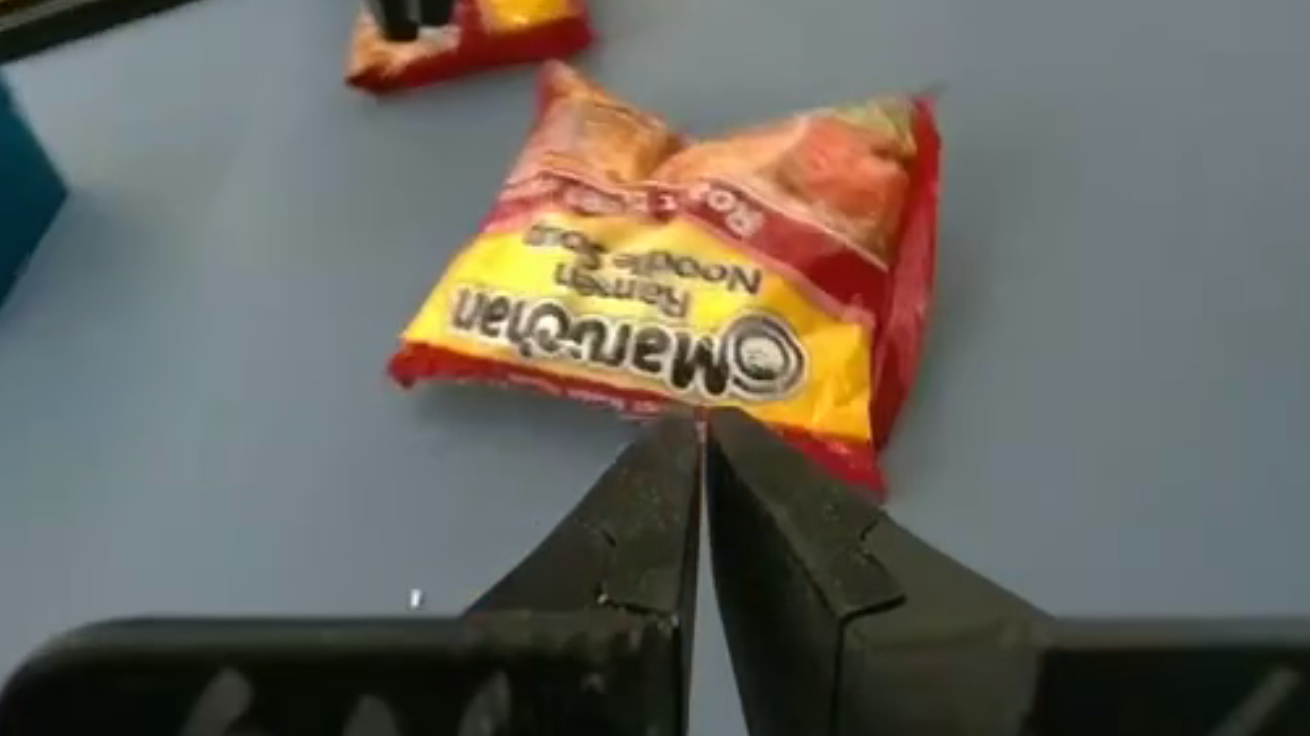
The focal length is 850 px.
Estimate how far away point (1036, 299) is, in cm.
23.0
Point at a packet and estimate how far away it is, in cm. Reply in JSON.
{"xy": [682, 273], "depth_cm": 21.5}
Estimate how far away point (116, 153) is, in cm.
40.1
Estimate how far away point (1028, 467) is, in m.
0.198
